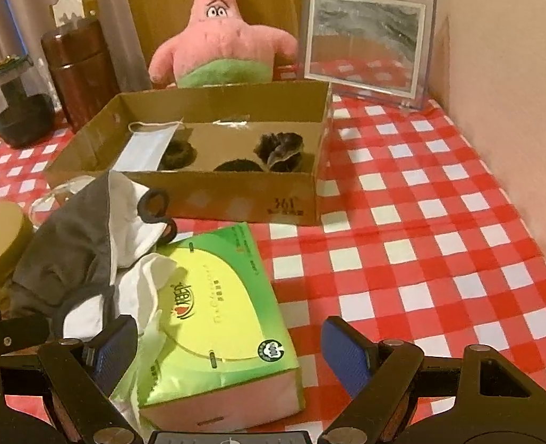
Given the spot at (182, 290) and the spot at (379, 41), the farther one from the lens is the spot at (379, 41).
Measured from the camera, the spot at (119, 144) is 573 millimetres away.
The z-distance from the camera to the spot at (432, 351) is 285 millimetres.
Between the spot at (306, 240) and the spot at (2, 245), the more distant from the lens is the spot at (306, 240).
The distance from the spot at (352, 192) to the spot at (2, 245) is 348 millimetres.
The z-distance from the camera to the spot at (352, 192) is 436 millimetres.
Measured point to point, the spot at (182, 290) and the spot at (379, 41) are 471 millimetres apart.
